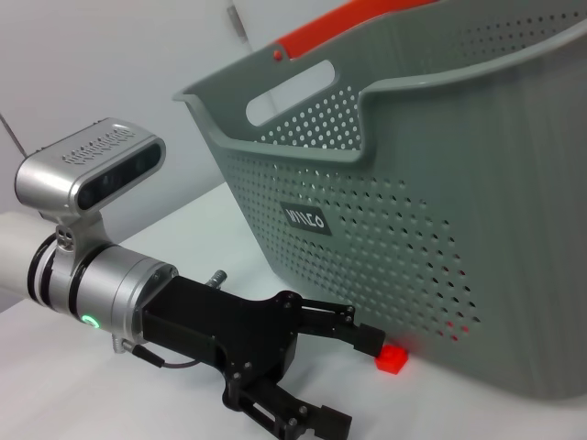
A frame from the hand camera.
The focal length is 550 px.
Operator: If this photo were printed across a two-page spread, which page would the grey-green storage bin located at x=449, y=202 be on, left or right?
Robot: right
Operator: Within the frame, could more equal-width items be lined up side by side to the right of the grey-green storage bin located at x=449, y=202 than to its left?
Robot: no
